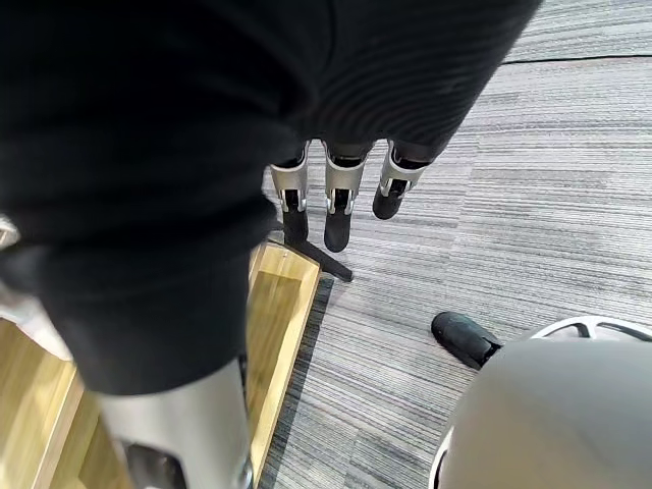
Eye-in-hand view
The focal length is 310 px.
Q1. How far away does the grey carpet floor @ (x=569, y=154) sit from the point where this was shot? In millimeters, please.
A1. The grey carpet floor @ (x=569, y=154) sits about 528 millimeters away.

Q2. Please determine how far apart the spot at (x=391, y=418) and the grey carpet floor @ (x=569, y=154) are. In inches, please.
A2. I get 22.0 inches.

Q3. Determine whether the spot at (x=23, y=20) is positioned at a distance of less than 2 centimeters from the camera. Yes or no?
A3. No.

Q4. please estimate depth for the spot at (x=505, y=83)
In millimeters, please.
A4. The camera is 615 millimeters from the spot at (x=505, y=83).

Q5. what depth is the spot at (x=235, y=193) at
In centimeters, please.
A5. About 5.0 centimeters.

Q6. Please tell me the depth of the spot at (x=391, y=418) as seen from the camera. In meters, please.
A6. Its depth is about 0.553 meters.

